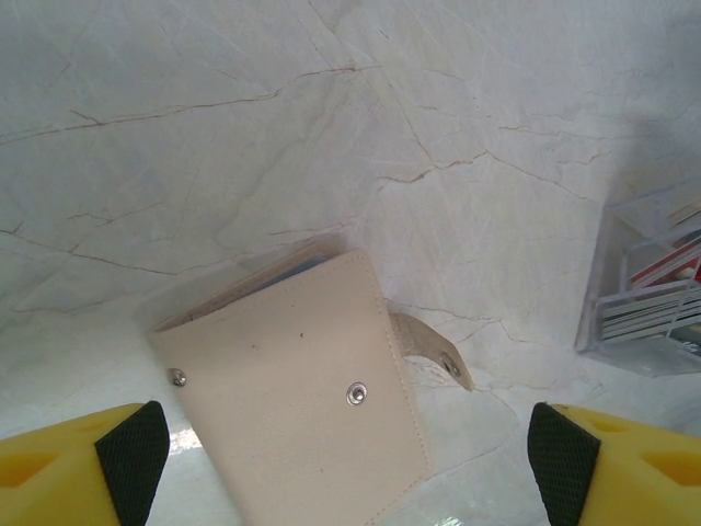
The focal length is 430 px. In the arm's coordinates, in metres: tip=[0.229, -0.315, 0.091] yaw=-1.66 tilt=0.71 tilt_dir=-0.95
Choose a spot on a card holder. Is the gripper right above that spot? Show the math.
Card holder: at (296, 395)
Where the gripper would land: (251, 369)
Offset right in the picture ~ 0.017 m
Offset up in the picture ~ -0.012 m
Picture right, in the arm's axes = (cos(yaw), sin(yaw)) = (cos(-1.66), sin(-1.66)) = (-0.089, -0.996)
Picture up, in the arm's axes = (-sin(yaw), cos(yaw)) = (0.996, -0.089)
Move = offset right * picture right + offset up * picture up = 0.017 * (-0.089, -0.996) + (-0.012) * (0.996, -0.089) = (-0.013, -0.016) m
Goal = tip + move = (0.229, -0.315) + (-0.013, -0.016) = (0.216, -0.331) m
Distance to move = sqrt((-0.013)**2 + (-0.016)**2) = 0.021 m
Lined up (within 0.02 m)? 0.021 >= 0.02, so no
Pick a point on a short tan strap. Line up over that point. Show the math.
Short tan strap: at (420, 340)
Where the gripper would land: (251, 369)
Offset right in the picture ~ 0.069 m
Offset up in the picture ~ 0.003 m
Picture right, in the arm's axes = (cos(yaw), sin(yaw)) = (cos(-1.66), sin(-1.66)) = (-0.089, -0.996)
Picture up, in the arm's axes = (-sin(yaw), cos(yaw)) = (0.996, -0.089)
Move = offset right * picture right + offset up * picture up = 0.069 * (-0.089, -0.996) + 0.003 * (0.996, -0.089) = (-0.003, -0.069) m
Goal = tip + move = (0.229, -0.315) + (-0.003, -0.069) = (0.226, -0.384) m
Distance to move = sqrt((-0.003)**2 + (-0.069)**2) = 0.069 m
Lined up before moving (within 0.02 m)? 0.069 >= 0.02, so no
